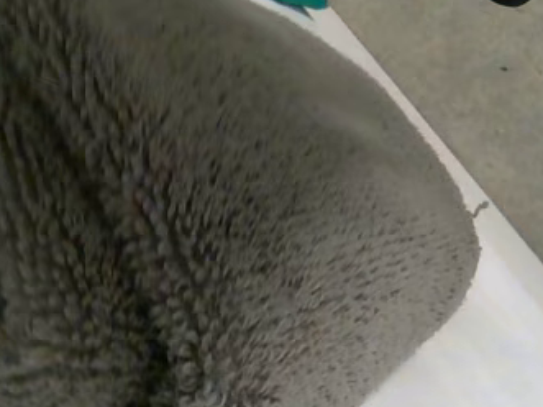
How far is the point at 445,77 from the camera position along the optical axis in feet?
2.531

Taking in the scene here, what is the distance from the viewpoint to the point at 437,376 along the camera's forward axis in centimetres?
28.0

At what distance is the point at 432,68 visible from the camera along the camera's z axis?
30.83 inches

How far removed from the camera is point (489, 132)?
0.731 metres

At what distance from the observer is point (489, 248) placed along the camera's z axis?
53.3 centimetres

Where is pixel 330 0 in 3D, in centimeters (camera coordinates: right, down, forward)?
(7.8, -27.4, 88.4)

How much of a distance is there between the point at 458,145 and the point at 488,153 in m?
0.035

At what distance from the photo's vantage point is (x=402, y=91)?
80.0cm

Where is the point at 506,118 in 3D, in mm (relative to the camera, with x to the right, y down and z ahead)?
(252, -91, 724)

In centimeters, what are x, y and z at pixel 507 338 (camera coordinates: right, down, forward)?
(13.7, 7.9, 39.0)

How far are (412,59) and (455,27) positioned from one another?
60mm

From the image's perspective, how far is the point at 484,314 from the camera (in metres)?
0.391

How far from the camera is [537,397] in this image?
0.356 meters

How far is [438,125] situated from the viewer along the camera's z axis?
76.6 cm
